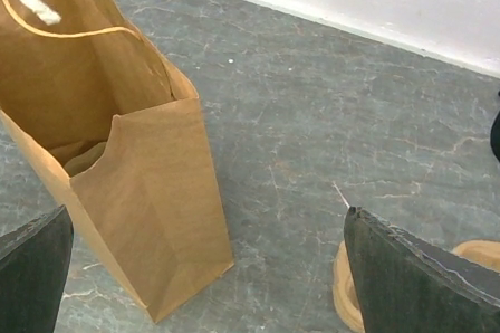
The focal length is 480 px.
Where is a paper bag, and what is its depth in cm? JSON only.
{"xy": [97, 105], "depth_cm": 61.6}
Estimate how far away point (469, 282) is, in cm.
8.7
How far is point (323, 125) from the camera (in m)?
0.703
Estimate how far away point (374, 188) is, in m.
0.636
